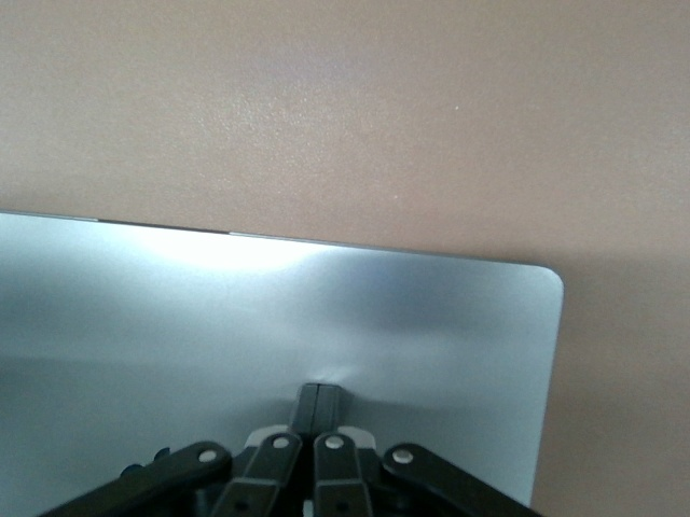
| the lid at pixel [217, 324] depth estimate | 16.2 cm |
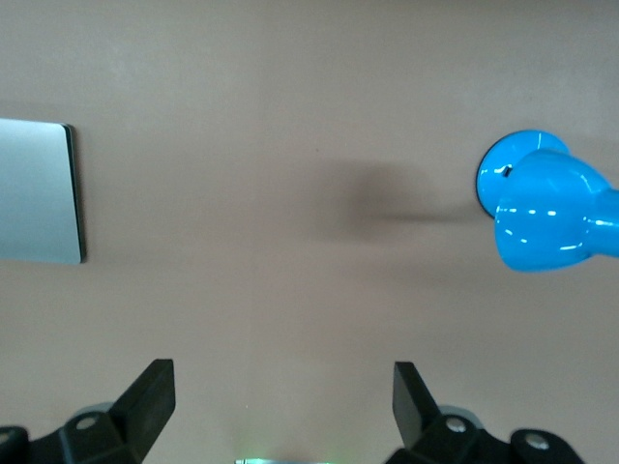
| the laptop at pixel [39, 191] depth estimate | 54.7 cm |
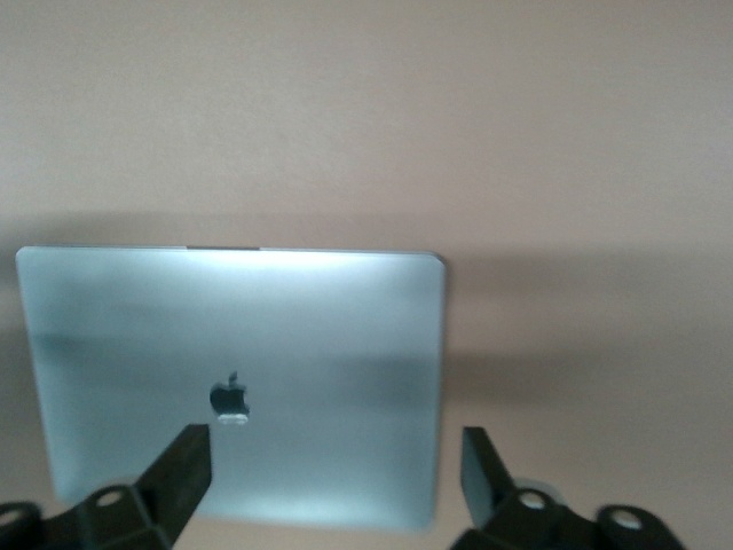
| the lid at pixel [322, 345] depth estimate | 31.6 cm |
